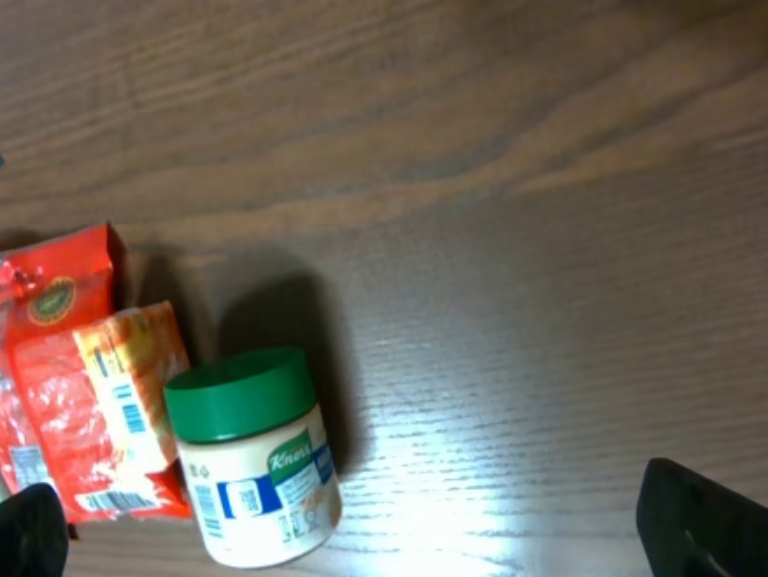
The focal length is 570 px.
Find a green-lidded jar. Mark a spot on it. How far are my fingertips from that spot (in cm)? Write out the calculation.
Where the fingertips would meet: pixel (335, 522), depth ~ 9.5 cm
Green-lidded jar: pixel (242, 404), depth ~ 23.1 cm
Ahead = object depth - fingertip depth = 23.1 - 9.5 = 13.6 cm
Right of the fingertips ~ -3.8 cm
Down from the fingertips ~ 0.2 cm
Total distance = sqrt(ahead**2 + right**2 + down**2) = sqrt(13.6**2 + (-3.8)**2 + 0.2**2) = 14.1 cm
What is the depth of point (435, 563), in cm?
29.0
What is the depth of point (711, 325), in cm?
23.4
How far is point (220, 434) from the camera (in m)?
0.232
